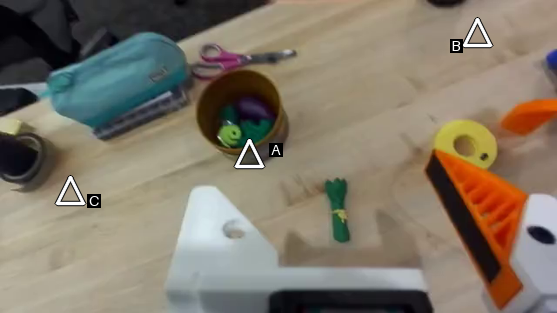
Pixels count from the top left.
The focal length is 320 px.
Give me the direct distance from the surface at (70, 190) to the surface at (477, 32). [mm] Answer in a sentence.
Measured in 3D, the distance from the surface at (70, 190) to the surface at (477, 32) is 855 mm.
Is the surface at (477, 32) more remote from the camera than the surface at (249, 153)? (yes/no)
yes
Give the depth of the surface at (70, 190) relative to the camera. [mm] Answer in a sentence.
The camera sees the surface at (70, 190) at a depth of 620 mm.
